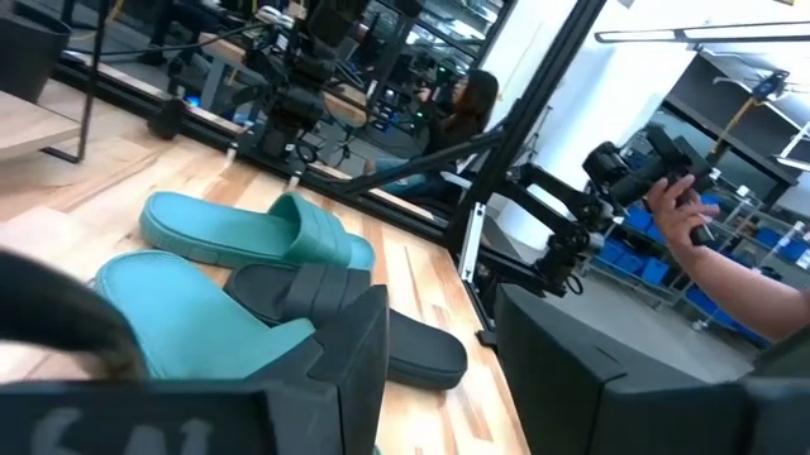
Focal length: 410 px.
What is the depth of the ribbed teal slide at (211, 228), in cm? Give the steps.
Physical size ≈ 20.3 cm
Edges: (140, 228), (343, 230)
Apparent size = √((343 − 140)² + (230 − 228)²) = 203 px
Depth = focal length × physical size ÷ apparent size = 410 × 20.3 ÷ 203 = 41.0 cm
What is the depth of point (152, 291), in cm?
30.0
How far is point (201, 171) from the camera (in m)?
0.575
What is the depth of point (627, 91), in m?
3.648
